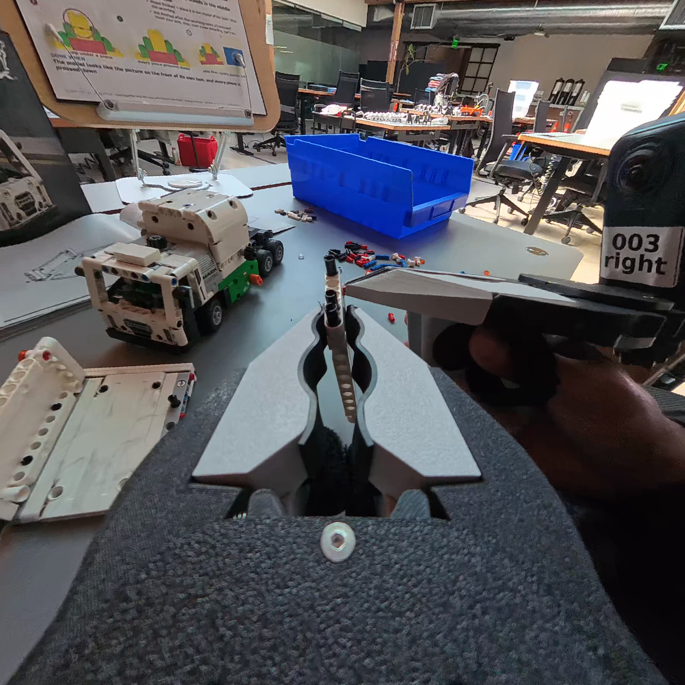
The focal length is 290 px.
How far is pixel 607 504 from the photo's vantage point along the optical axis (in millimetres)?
148

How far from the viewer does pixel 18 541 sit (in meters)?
0.143

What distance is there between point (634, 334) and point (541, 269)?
1.234 feet

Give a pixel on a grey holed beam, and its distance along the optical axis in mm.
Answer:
[339, 355], 129 mm

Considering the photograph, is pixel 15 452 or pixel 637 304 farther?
pixel 15 452

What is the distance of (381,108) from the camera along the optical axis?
3572 mm

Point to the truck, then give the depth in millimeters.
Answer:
(174, 267), 207 millimeters

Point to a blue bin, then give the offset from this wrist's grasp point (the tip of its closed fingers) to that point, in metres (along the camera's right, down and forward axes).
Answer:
[378,181], offset (0.055, -0.231, 0.285)

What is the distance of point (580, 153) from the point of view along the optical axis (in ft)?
6.828

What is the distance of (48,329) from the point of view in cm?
25.1

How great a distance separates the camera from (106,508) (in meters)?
0.149

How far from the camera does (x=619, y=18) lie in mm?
4363

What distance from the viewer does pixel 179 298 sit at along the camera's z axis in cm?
20.2

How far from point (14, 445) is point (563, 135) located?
11.898 feet

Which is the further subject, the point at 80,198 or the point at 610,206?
the point at 80,198

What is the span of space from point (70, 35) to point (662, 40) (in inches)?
297.72

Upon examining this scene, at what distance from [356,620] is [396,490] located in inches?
1.21

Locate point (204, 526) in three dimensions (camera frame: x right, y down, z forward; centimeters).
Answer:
(-2.6, 3.5, 5.5)

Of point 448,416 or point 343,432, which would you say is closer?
point 448,416

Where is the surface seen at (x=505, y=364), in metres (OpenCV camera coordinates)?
(0.075, 0.010, 0.133)
